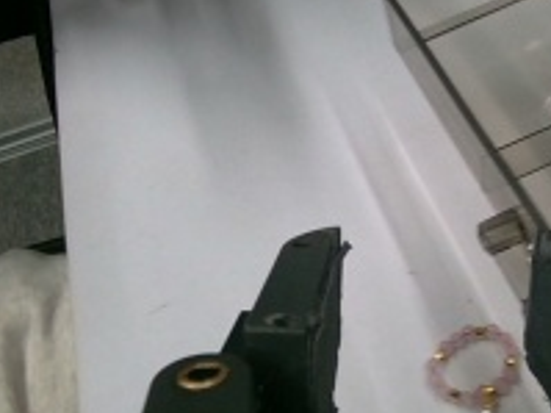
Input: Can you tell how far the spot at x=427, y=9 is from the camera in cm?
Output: 22
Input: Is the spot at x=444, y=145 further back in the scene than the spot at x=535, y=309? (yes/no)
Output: yes
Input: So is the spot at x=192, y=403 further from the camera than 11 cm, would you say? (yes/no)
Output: no
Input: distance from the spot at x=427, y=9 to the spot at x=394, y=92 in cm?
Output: 4
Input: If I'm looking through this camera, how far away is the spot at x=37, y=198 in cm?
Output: 129
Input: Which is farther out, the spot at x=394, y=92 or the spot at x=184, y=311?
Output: spot at x=394, y=92
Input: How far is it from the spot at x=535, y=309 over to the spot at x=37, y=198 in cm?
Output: 130
